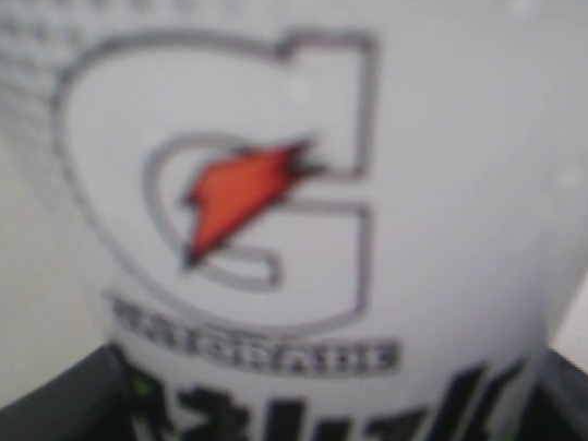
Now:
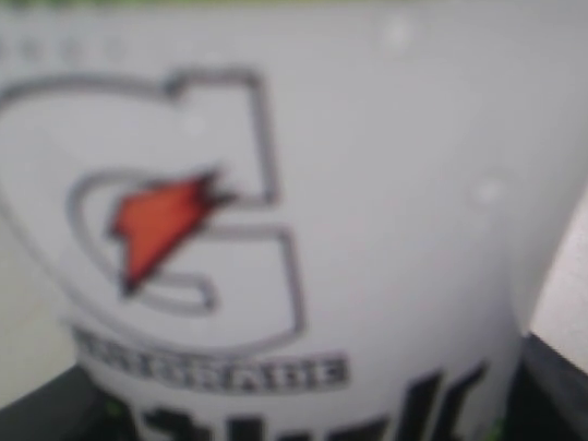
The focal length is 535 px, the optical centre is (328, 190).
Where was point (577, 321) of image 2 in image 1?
[585, 329]
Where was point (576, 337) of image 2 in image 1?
[583, 345]
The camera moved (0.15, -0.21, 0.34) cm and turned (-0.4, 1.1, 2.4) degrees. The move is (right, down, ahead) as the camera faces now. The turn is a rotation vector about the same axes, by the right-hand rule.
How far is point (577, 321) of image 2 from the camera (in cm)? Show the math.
Same point in image 1: (585, 329)
Lens distortion: small
Corrected for the turn = (585, 329) rotated by (0.4, -1.1, -2.4) degrees = (577, 313)
Shift in y = 313 - 321 = -8 px, too small to triangulate
Estimated depth ≈ 18.8 cm
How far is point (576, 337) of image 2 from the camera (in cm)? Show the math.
Same point in image 1: (583, 345)
Lens distortion: small
Corrected for the turn = (583, 345) rotated by (0.4, -1.1, -2.4) degrees = (576, 329)
Shift in y = 329 - 337 = -8 px, too small to triangulate
Estimated depth ≈ 18.2 cm
